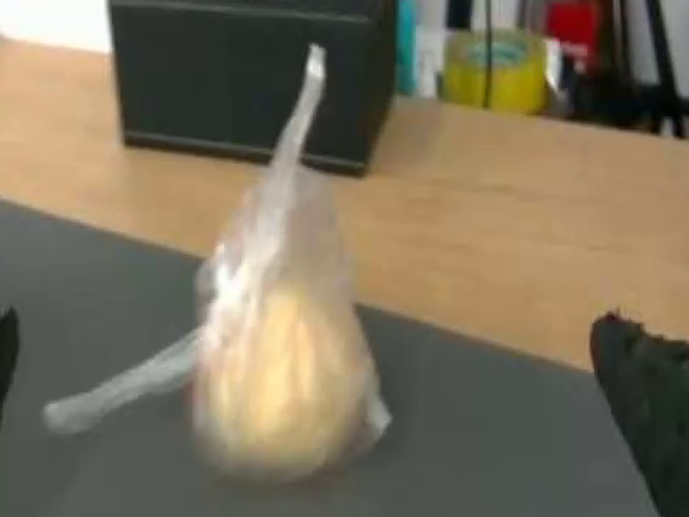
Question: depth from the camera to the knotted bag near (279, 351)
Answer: 0.297 m.

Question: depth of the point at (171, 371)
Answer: 0.327 m.

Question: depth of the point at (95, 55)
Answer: 0.718 m.

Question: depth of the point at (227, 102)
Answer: 0.529 m.

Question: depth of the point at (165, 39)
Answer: 0.520 m.

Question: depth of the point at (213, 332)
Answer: 0.308 m.

